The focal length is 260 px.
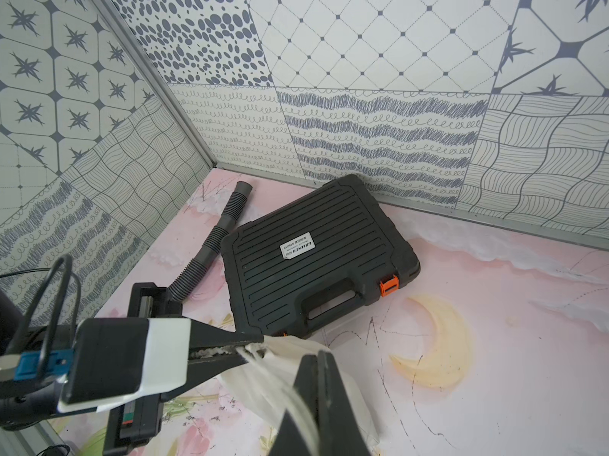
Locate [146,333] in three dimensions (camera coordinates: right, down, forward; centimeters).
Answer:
(-7.7, 4.9, 13.0)

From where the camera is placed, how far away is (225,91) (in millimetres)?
649

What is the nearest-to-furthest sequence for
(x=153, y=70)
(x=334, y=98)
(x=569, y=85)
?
1. (x=569, y=85)
2. (x=334, y=98)
3. (x=153, y=70)

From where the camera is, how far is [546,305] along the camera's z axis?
43.7 centimetres

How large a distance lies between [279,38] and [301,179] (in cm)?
36.5

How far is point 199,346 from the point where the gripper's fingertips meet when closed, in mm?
137

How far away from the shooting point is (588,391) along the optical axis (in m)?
0.367

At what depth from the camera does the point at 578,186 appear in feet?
1.399

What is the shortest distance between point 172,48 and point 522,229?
89.2 cm

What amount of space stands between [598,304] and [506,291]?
13.2 centimetres

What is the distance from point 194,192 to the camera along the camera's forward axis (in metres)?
0.859

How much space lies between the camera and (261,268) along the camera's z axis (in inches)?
21.34

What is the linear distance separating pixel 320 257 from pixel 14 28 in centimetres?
71.6

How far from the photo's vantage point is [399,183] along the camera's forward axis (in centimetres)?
61.6

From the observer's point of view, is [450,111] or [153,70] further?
[153,70]

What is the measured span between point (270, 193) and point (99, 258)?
1.610 ft

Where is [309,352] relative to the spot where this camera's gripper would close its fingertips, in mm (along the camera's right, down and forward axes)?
(0, 51, 126)

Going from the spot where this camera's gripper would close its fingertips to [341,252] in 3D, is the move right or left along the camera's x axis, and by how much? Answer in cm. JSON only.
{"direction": "right", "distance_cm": 7.2}

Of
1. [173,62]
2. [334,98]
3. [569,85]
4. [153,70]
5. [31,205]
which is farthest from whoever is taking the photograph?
[153,70]

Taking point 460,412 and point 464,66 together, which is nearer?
point 464,66

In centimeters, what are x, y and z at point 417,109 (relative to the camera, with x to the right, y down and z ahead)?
(20.7, -20.2, 45.5)

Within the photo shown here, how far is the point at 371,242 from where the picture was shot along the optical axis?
505 millimetres

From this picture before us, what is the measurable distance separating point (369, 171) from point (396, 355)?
38.7cm

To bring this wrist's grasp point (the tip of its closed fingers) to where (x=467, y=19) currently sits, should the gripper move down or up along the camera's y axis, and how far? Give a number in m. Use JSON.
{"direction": "up", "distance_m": 0.311}

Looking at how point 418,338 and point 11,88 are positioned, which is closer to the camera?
point 418,338

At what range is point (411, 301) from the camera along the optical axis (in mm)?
502

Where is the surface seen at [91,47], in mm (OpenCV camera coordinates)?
(-493, -391, 605)
